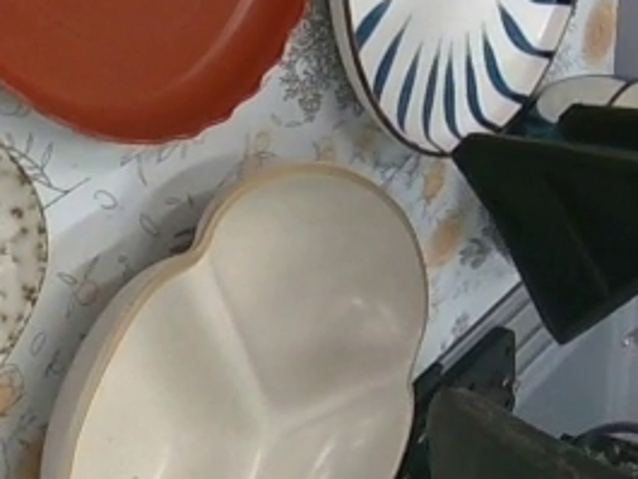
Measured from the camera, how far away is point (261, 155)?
381 millimetres

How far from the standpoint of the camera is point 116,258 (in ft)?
1.094

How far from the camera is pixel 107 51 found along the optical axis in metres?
0.303

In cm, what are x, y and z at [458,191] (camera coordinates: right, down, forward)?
(7.1, -2.4, 51.4)

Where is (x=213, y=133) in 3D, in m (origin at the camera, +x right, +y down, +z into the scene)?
(-0.040, -0.040, 0.357)

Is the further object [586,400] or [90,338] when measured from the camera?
[586,400]

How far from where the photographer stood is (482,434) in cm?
13.1

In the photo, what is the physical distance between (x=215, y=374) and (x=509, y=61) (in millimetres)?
246

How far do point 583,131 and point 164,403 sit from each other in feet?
0.637

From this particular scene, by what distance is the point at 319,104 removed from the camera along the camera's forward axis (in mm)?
403

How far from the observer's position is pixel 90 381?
287mm

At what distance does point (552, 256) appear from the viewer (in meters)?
0.327

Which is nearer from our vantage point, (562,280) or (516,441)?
(516,441)

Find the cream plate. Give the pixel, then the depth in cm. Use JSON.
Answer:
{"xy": [239, 407], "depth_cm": 35.8}

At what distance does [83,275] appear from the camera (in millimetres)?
322

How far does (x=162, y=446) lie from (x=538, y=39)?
29.2cm

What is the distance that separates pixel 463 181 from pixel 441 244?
0.034 meters

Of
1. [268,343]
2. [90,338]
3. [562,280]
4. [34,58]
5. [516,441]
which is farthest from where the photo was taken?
[268,343]
